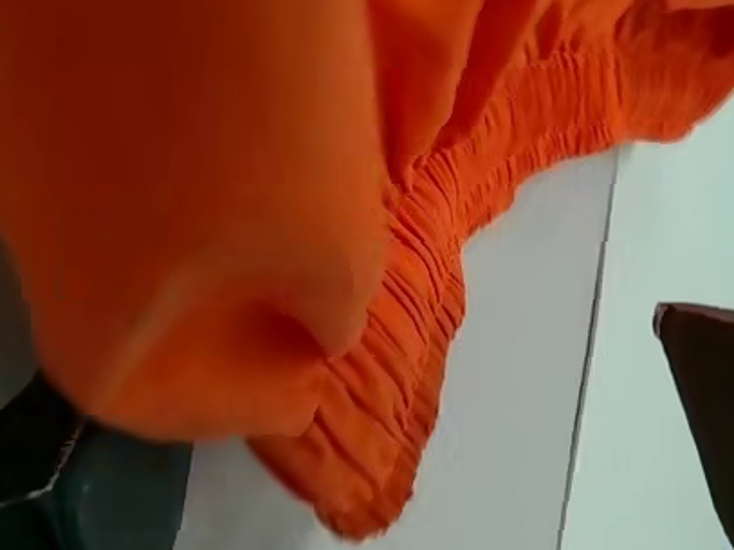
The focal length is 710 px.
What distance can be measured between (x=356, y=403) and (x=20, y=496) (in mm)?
41

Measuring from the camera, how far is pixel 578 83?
0.166 metres

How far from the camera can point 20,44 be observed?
0.207 ft

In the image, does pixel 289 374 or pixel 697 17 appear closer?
pixel 289 374

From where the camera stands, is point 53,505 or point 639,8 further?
point 639,8

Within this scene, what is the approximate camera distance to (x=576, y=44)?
156 millimetres

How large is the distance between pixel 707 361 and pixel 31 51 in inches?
3.24

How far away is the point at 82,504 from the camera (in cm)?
6.2

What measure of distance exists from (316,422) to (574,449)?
0.162m

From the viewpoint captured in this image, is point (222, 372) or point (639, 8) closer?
point (222, 372)

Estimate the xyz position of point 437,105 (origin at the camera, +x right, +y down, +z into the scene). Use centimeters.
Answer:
(1.0, -2.3, 9.7)

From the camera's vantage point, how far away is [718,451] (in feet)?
0.276

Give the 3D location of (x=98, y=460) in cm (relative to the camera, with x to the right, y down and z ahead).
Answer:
(-2.4, 1.7, 6.5)

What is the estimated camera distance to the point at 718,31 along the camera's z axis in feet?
0.589

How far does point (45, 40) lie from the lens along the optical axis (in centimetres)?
6.3

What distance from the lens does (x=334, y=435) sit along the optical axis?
8.6 centimetres

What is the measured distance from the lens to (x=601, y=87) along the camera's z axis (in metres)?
0.173

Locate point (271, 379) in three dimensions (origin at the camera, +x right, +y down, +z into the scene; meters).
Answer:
(-0.010, 0.011, 0.073)

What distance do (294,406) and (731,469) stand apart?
0.051m

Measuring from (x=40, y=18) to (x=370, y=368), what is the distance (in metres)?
0.053
